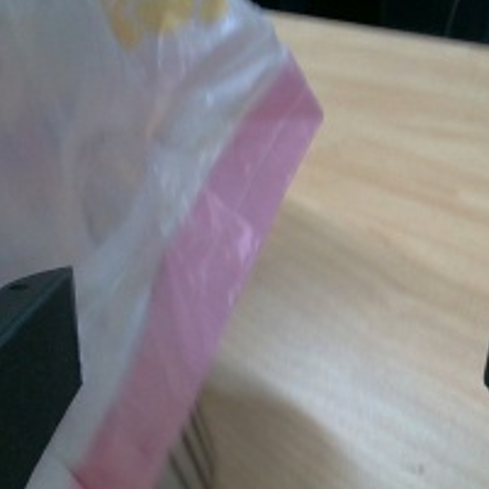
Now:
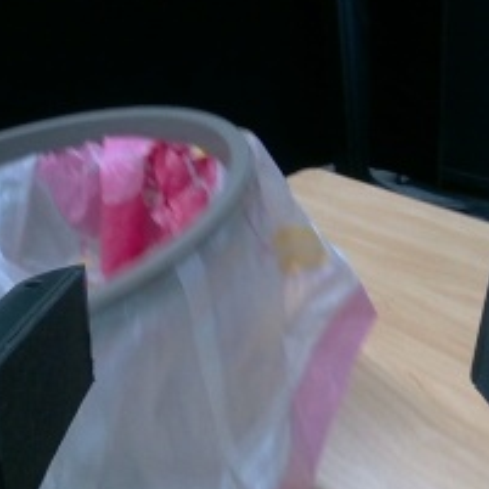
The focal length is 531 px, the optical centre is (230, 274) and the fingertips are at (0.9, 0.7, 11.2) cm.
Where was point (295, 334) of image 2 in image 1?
[174, 143]
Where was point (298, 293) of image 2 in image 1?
[177, 67]
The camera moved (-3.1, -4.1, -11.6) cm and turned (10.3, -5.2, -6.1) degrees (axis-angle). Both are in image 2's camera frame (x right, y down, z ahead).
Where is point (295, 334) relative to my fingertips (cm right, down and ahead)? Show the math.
In image 1: (174, 143)
Lens distortion: small
Corrected for the turn = (174, 143) rotated by (-10.3, 5.2, 6.1) degrees = (232, 239)
Disparity in y = 239 - 334 = -95 px
Pixels from centre = 239 - 274 = -35 px
Depth = (focal length * move down - pixels from centre * move ahead) / disparity = (531 * (-4.1) - (-35) * (-11.6)) / (-95) = (-2177.1 - 406) / (-95) = -2583.1 / (-95) = 27.2 cm
Right of the camera = (x - centre x) * depth / focal length = (295 - 230) * 27.2 / 531 = 3.3 cm
Down from the camera = (y - centre y) * depth / focal length = (334 - 274) * 27.2 / 531 = 3.1 cm
From the fingertips = (right, down, depth) - fingertips = (3.3, 3.1, 27.2) - (0.9, 0.7, 11.2) = (2.4, 2.4, 16.0) cm
If I closed now, would that point be between the fingertips? no
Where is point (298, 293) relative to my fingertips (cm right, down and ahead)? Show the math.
In image 1: (177, 67)
Lens distortion: small
Corrected for the turn = (177, 67) rotated by (-10.3, 5.2, 6.1) degrees = (243, 170)
Disparity in y = 170 - 293 = -123 px
Pixels from centre = 170 - 274 = -104 px
Depth = (focal length * move down - pixels from centre * move ahead) / disparity = (531 * (-4.1) - (-104) * (-11.6)) / (-123) = (-2177.1 - 1206.4) / (-123) = -3383.5 / (-123) = 27.5 cm
Right of the camera = (x - centre x) * depth / focal length = (298 - 230) * 27.5 / 531 = 3.5 cm
Down from the camera = (y - centre y) * depth / focal length = (293 - 274) * 27.5 / 531 = 1.0 cm
From the fingertips = (right, down, depth) - fingertips = (3.5, 1.0, 27.5) - (0.9, 0.7, 11.2) = (2.6, 0.3, 16.3) cm
If I closed now, would that point be between the fingertips? no
